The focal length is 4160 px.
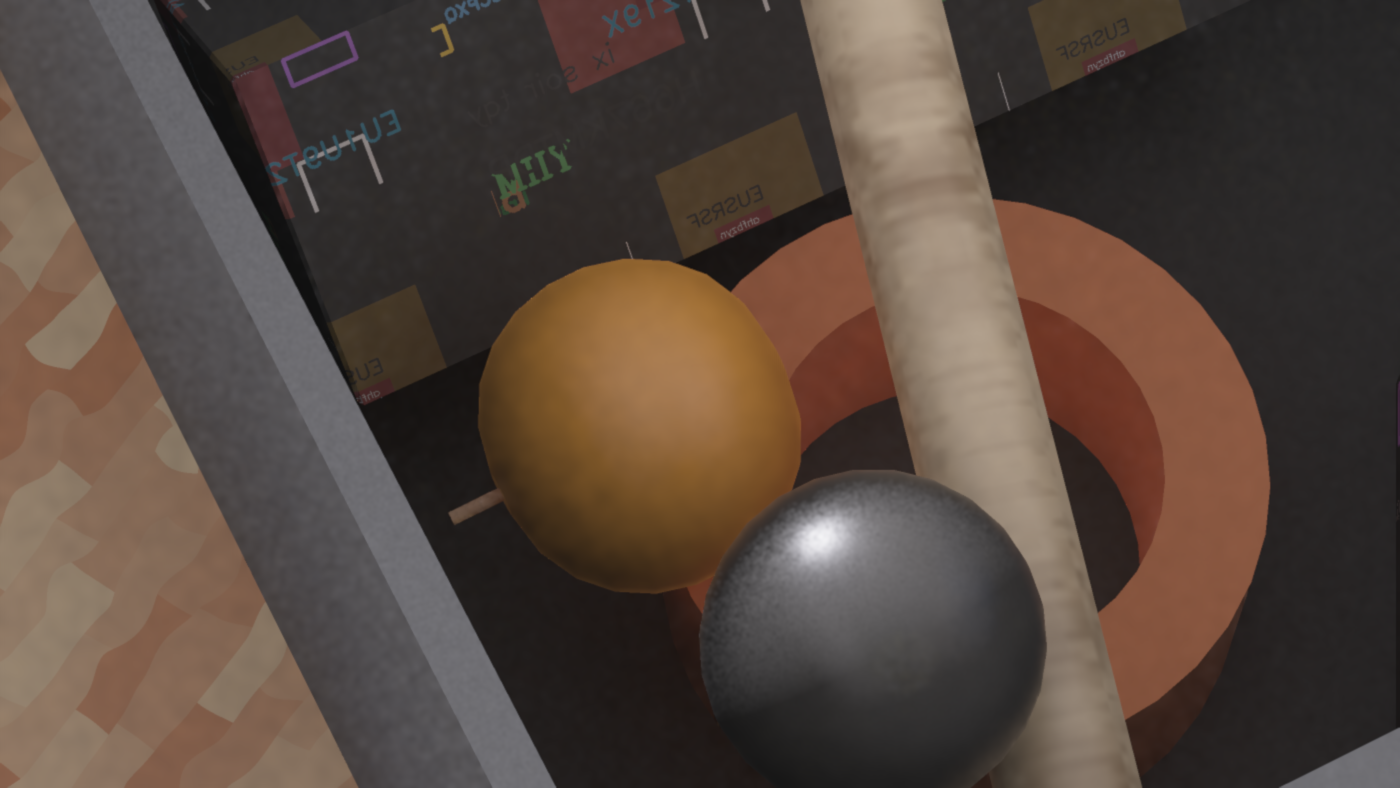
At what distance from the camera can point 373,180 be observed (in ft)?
2.562

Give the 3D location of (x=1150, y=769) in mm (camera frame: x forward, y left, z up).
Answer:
(814, -88, -73)

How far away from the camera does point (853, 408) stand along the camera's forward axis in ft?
2.767

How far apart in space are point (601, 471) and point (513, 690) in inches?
4.06

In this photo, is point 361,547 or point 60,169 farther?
point 60,169

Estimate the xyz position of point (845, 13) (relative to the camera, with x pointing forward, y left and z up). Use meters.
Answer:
(0.732, -0.026, 0.067)

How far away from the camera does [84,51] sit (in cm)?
68.1

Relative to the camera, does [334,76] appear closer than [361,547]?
No

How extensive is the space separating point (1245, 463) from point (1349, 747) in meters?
0.067

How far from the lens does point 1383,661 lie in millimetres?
824

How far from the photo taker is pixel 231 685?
2.705ft

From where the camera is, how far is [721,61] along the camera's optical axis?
79.7 cm

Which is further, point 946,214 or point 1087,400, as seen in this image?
point 1087,400

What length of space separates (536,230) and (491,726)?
22.2 cm

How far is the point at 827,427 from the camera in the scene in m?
0.843

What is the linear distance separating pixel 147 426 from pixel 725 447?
16.3 cm

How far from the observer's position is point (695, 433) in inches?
28.76
